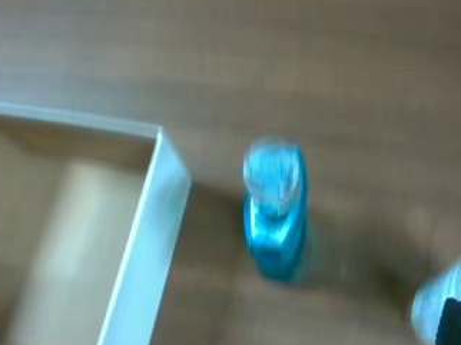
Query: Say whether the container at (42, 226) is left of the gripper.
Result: Yes
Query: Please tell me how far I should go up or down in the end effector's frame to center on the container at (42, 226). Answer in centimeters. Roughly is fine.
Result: 18 centimeters down
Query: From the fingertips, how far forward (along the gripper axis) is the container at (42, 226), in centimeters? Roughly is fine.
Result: 31 centimeters
